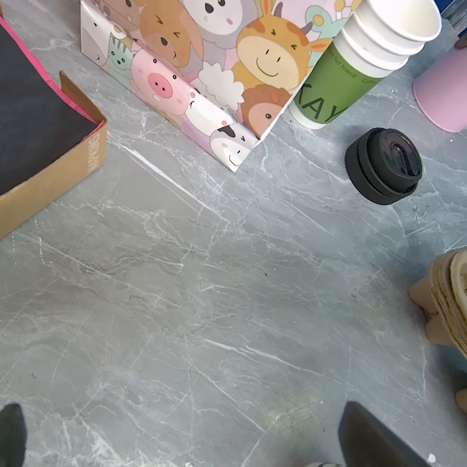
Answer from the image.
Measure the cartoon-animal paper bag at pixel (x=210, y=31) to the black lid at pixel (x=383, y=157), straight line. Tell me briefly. 0.257 m or so.
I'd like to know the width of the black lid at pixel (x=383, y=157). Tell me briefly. Maybe 0.088 m.
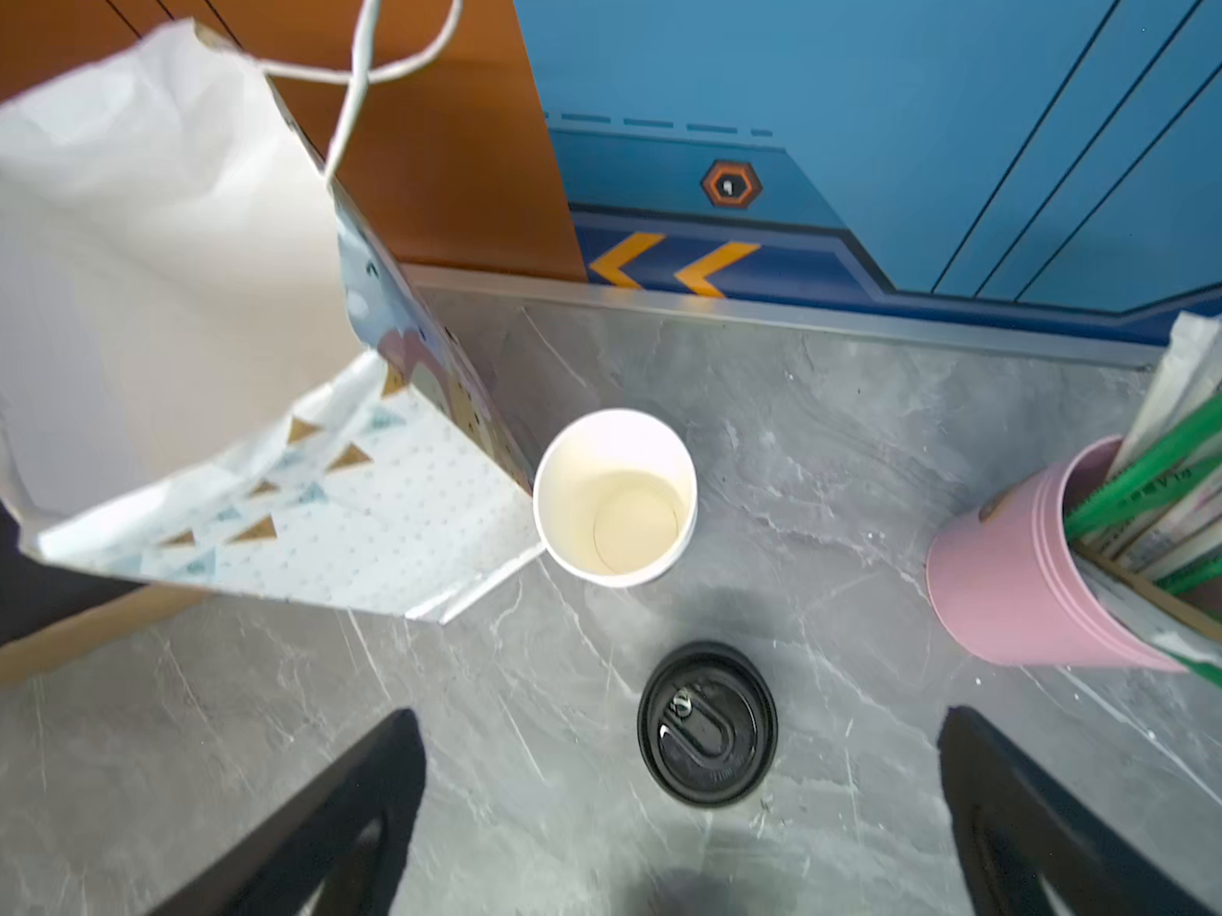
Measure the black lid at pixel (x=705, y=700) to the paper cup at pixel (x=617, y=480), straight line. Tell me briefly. 0.139 m or so.
